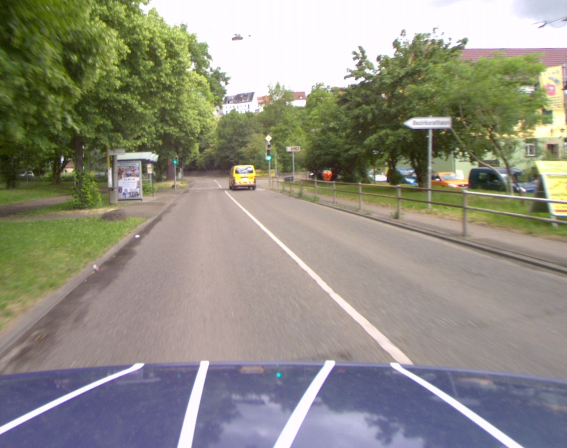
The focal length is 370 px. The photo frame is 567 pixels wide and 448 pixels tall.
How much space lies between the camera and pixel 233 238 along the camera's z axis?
8.78 metres

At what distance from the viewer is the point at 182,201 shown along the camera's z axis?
21279 mm

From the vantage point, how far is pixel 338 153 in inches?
1122

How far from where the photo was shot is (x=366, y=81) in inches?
701

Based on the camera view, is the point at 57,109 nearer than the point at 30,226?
Yes

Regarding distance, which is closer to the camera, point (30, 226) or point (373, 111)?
point (30, 226)

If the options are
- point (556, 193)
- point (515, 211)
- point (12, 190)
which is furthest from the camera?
point (12, 190)

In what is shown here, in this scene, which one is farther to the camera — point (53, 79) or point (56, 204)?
point (56, 204)

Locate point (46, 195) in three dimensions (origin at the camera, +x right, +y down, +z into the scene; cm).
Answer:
(-1600, -176, 2230)

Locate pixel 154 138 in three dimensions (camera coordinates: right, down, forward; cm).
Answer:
(-846, -550, 2263)

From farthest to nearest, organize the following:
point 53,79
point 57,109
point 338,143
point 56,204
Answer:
point 338,143 → point 56,204 → point 57,109 → point 53,79

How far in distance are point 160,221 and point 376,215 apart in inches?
278

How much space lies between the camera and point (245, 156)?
6552cm

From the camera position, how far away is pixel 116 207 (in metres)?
15.9

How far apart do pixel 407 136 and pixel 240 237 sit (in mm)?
10601

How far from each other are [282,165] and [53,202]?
41.0 meters

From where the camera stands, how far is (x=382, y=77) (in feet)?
54.6

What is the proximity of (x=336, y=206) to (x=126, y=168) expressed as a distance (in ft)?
35.6

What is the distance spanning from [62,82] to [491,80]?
12222 millimetres

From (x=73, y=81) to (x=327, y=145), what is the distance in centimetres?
2532

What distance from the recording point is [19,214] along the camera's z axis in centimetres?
1335

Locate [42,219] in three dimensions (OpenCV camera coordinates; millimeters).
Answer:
(-8834, -86, 12196)

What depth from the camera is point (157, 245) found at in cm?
841
